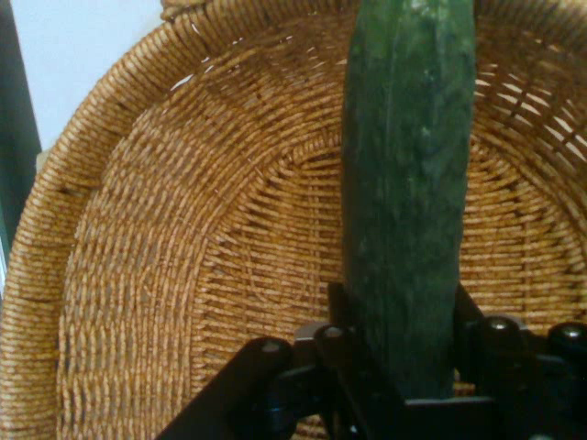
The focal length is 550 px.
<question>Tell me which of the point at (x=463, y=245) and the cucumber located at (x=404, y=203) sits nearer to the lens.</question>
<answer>The cucumber located at (x=404, y=203)</answer>
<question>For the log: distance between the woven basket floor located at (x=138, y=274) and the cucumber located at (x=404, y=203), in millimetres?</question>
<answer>150 mm</answer>
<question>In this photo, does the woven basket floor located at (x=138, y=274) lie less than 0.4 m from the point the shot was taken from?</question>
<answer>Yes</answer>
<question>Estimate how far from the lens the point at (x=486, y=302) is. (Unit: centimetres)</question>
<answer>22.0 cm</answer>
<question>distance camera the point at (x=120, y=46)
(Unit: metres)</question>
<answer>0.301 m</answer>
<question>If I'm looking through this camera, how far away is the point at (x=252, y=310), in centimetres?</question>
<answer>25.6 cm</answer>
